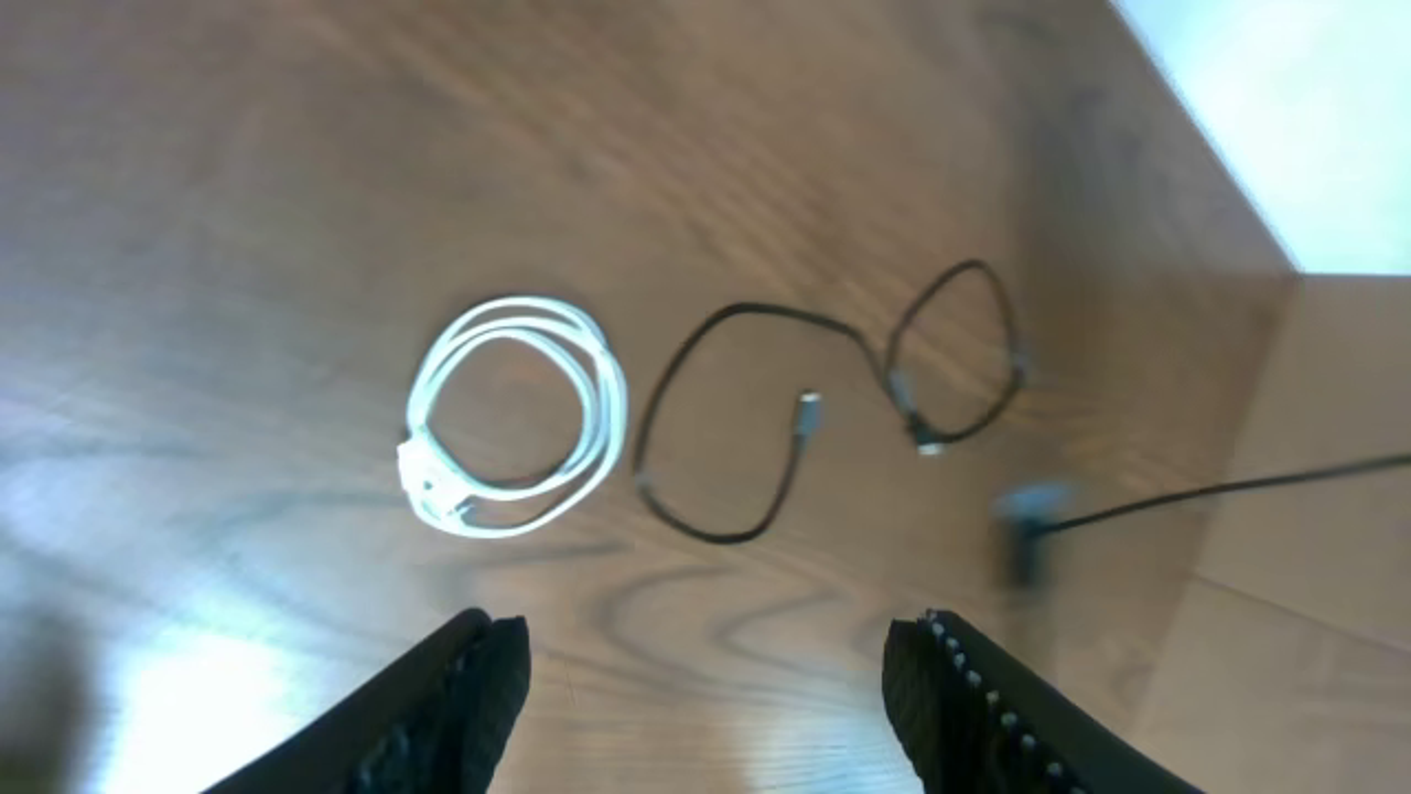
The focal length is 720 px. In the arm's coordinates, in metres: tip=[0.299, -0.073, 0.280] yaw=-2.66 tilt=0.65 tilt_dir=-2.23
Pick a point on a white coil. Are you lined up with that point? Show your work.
White coil: at (545, 323)
Where the gripper would land if lowered vertically: (351, 364)
Error right in the image ≈ 0.093 m
Error up in the image ≈ 0.014 m
Image right, in the arm's axes = (cos(yaw), sin(yaw)) = (cos(-2.66), sin(-2.66)) = (-0.886, -0.463)
Image up, in the arm's axes = (-sin(yaw), cos(yaw)) = (0.463, -0.886)
Move = error right × image right + error up × image up = 0.093 × (-0.886, -0.463) + 0.014 × (0.463, -0.886) = (-0.076, -0.055) m
Goal = tip + move = (0.299, -0.073) + (-0.076, -0.055) = (0.223, -0.128) m
Length of the move = √((-0.076)² + (-0.055)²) = 0.094 m
Lined up (within 0.02 m)? 0.094 ≥ 0.02, so no
